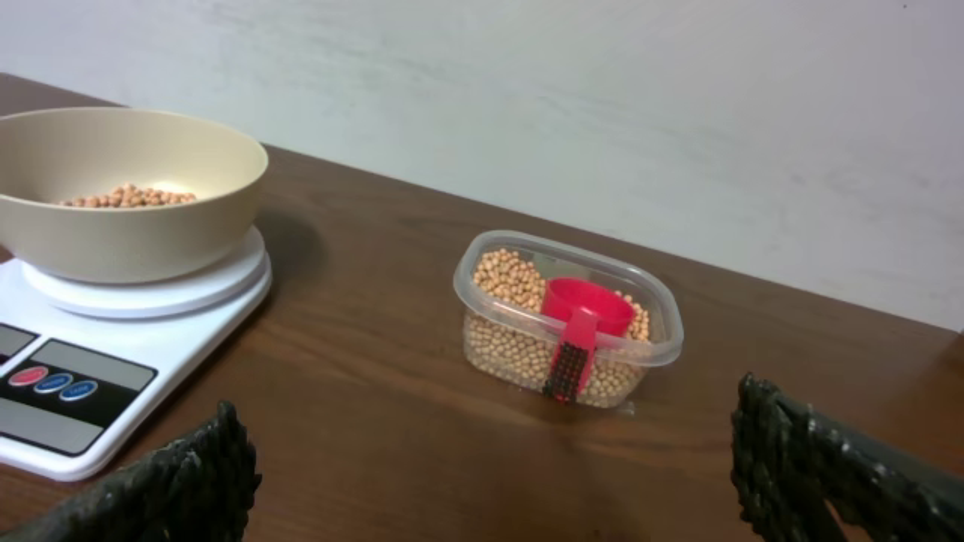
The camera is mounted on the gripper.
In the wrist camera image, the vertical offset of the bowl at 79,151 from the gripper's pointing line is 0.003 m up.
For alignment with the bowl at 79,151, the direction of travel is left.
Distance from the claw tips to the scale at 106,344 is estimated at 0.280 m.
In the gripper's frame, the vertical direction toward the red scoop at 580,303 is down.
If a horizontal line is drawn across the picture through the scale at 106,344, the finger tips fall below it.
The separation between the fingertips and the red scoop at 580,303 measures 0.261 m.
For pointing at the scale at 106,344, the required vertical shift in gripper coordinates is down.
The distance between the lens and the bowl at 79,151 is 0.350 m.
